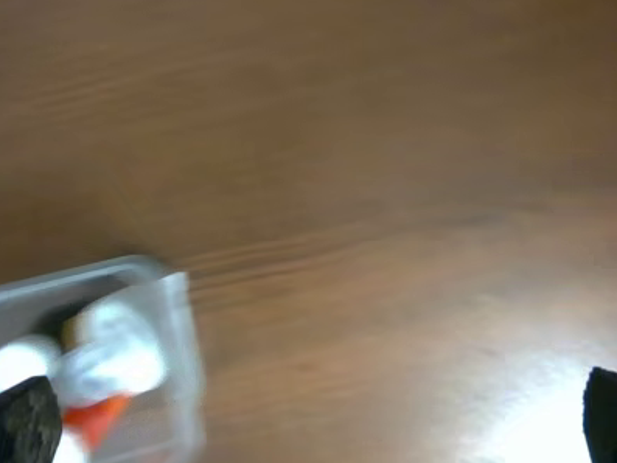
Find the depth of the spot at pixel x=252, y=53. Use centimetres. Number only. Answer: 39.9
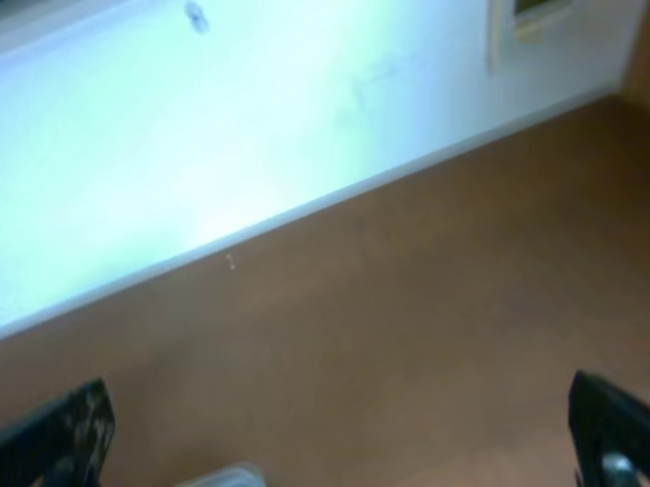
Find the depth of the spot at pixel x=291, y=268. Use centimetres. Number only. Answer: 66.0
